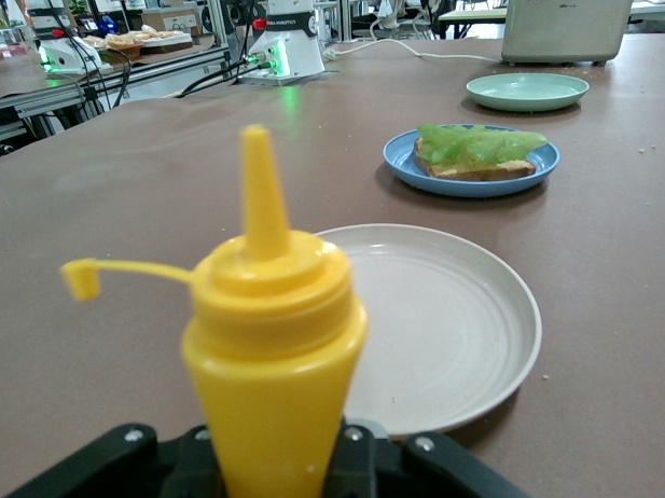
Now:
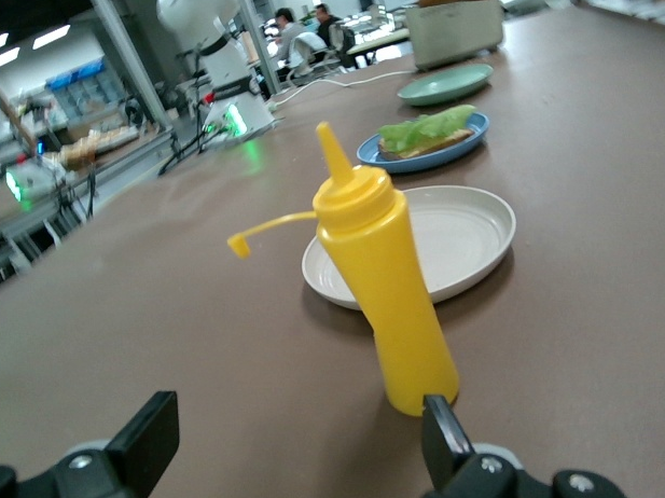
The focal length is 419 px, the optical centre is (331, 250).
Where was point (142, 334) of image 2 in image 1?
[31, 305]
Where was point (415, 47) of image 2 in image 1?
[508, 34]
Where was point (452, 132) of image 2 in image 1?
[507, 159]
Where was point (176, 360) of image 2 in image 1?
[35, 365]
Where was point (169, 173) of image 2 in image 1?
[191, 96]
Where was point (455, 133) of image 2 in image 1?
[511, 162]
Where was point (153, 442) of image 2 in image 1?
on the gripper
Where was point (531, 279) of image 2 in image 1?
[529, 452]
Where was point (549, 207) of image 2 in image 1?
[596, 324]
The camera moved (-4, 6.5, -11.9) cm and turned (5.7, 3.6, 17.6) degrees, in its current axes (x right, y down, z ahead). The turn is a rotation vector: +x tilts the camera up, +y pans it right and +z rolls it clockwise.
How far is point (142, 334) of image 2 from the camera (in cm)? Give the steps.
In image 1: (31, 305)
Lens distortion: small
Corrected for the turn = (31, 305) rotated by (-5.7, -3.6, -17.6) degrees = (20, 451)
Parallax in x = 20 - 142 = -122 px
Pixels from centre = 20 - 331 = -311 px
Depth = (focal length * move right - pixels from centre * move ahead) / parallax = (419 * (-4) - (-311) * (-11.9)) / (-122) = (-1676 - 3700.9) / (-122) = -5376.9 / (-122) = 44.1 cm
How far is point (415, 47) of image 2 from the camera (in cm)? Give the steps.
In image 1: (508, 34)
Lens distortion: small
Corrected for the turn = (508, 34) rotated by (-5.7, -3.6, -17.6) degrees = (409, 51)
Parallax in x = 409 - 415 = -6 px, too small to triangulate
Depth by eye ~ 120.3 cm
